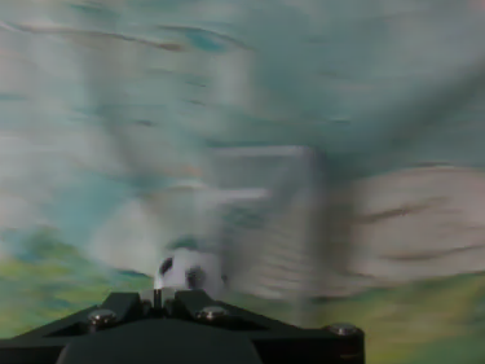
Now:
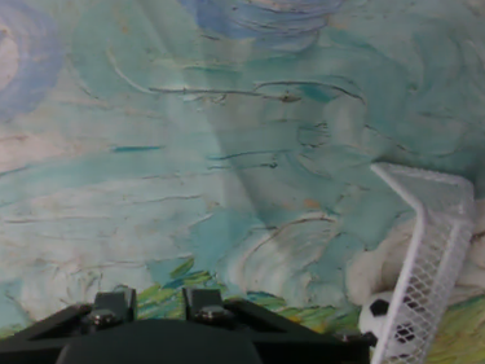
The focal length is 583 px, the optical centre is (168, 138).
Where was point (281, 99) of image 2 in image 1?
[162, 46]
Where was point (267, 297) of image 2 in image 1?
[139, 277]
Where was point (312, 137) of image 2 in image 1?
[195, 93]
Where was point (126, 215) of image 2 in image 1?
out of view
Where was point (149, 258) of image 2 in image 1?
[1, 225]
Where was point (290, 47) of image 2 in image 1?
out of view
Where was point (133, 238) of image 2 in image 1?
out of view
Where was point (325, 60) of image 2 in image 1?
[209, 4]
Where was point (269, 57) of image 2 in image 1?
out of view
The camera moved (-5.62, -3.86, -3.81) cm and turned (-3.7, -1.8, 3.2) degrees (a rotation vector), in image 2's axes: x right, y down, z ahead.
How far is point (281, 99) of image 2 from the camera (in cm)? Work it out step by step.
Match in image 1: (162, 46)
Lens distortion: small
Corrected for the turn = (162, 46) rotated by (3.7, 1.8, -3.2) degrees = (174, 7)
Disparity in x = 174 − 281 = -107 px
Pixels from centre = 174 − 168 = 6 px
Depth = (focal length × move right − pixels from centre × move ahead) / disparity = (583 × (-5.62) − 6 × (-3.81)) / (-107) = (-3276.46 − (-22.86)) / (-107) = -3253.6 / (-107) = 30.4 cm
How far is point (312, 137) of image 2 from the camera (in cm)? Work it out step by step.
Match in image 1: (195, 93)
Lens distortion: small
Corrected for the turn = (195, 93) rotated by (3.7, 1.8, -3.2) degrees = (210, 53)
Disparity in x = 210 − 312 = -102 px
Pixels from centre = 210 − 168 = 42 px
Depth = (focal length × move right − pixels from centre × move ahead) / disparity = (583 × (-5.62) − 42 × (-3.81)) / (-102) = (-3276.46 − (-160.02)) / (-102) = -3116.44 / (-102) = 30.6 cm
